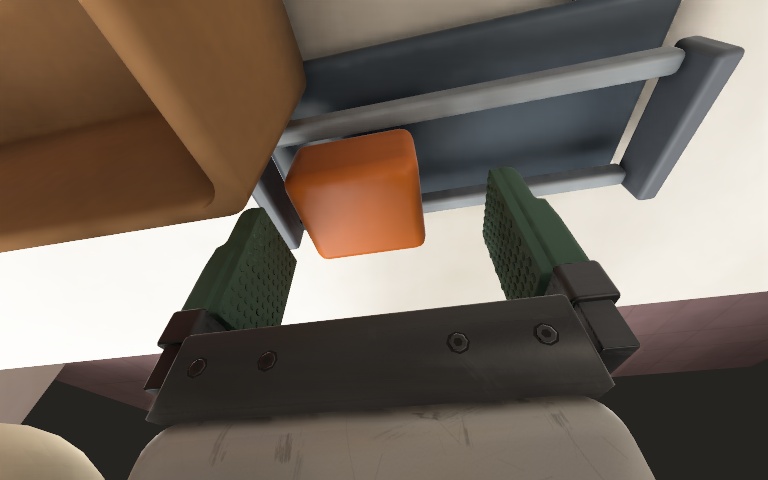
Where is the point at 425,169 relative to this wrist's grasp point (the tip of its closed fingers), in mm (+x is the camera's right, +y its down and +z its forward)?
(30, -38, 57)

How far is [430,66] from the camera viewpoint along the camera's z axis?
14.5 centimetres

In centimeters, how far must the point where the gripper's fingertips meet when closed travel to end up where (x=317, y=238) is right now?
3.5

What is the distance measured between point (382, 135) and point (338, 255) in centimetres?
6.5

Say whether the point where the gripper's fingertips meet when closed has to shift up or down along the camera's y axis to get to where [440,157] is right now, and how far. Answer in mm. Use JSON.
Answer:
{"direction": "up", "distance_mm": 44}

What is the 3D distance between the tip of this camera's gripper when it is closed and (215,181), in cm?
7.1

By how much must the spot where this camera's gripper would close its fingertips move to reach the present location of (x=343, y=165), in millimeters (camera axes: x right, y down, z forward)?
(-15, -23, -11)

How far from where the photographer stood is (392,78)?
149 millimetres

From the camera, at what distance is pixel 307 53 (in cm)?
14.8

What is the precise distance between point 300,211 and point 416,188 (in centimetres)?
5.4

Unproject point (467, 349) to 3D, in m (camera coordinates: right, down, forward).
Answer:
(0.017, 0.023, 0.059)

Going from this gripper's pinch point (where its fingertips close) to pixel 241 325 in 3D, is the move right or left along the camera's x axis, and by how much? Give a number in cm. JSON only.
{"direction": "left", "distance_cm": 4.7}

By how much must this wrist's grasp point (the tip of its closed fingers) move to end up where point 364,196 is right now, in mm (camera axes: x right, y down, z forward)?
(-6, -11, -6)

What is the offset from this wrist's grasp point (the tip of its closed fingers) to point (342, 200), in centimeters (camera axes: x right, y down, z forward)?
(-1.6, -0.9, -0.5)

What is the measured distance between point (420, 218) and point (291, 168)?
64mm

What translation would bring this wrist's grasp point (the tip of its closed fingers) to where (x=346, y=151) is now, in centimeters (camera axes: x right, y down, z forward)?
(-1.5, -3.1, -0.3)

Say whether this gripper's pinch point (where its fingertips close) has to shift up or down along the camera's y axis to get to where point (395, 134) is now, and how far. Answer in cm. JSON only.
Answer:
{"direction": "up", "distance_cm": 4.0}

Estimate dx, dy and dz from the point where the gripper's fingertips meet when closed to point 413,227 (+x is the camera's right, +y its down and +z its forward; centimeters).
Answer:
(1.7, 0.2, 0.8)

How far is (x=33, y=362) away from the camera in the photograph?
425 millimetres

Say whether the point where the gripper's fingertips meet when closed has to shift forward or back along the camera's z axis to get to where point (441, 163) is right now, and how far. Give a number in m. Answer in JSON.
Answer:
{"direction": "forward", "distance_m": 0.054}
